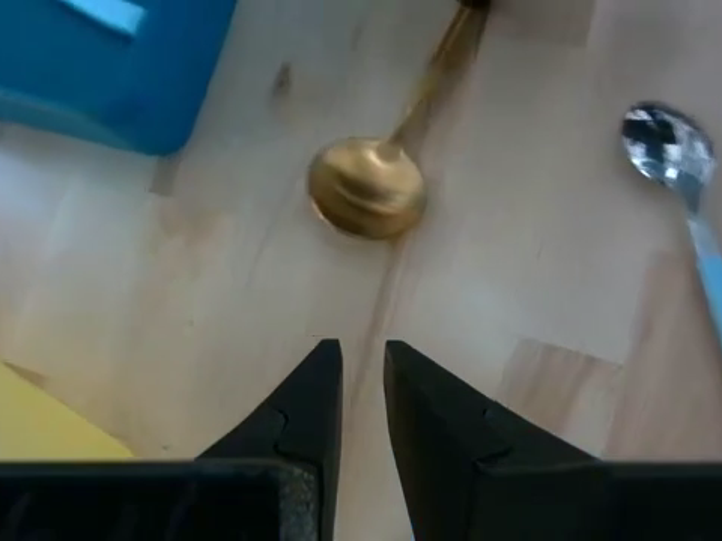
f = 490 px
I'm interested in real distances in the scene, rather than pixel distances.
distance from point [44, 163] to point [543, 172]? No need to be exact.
0.24 m
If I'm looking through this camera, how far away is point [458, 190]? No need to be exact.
0.21 m
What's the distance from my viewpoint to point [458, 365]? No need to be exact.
0.20 m
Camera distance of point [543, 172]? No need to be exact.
0.21 m
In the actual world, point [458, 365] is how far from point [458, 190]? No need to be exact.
0.07 m
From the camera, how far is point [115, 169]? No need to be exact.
0.23 m
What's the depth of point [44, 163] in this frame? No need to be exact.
0.23 m
